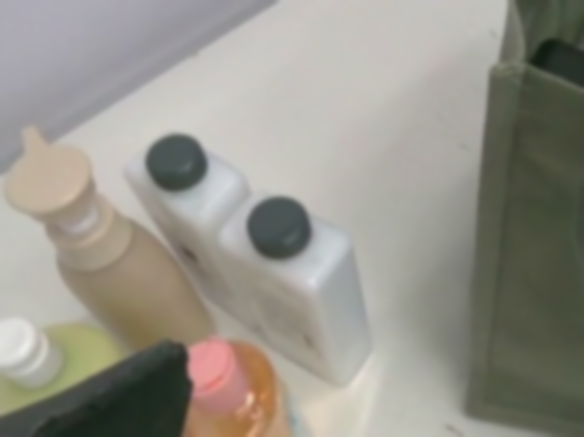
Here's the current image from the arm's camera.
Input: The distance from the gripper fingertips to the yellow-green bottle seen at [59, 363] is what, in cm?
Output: Distance is 32.1 centimetres.
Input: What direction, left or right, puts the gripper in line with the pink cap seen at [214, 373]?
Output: I'm going with left.
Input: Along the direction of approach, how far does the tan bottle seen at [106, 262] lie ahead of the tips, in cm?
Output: Around 19.0 centimetres to go.
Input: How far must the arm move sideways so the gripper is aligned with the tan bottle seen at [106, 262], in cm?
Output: That's 18.1 centimetres left.
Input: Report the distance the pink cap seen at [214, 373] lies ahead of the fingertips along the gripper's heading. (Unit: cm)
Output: 8.4 centimetres forward.
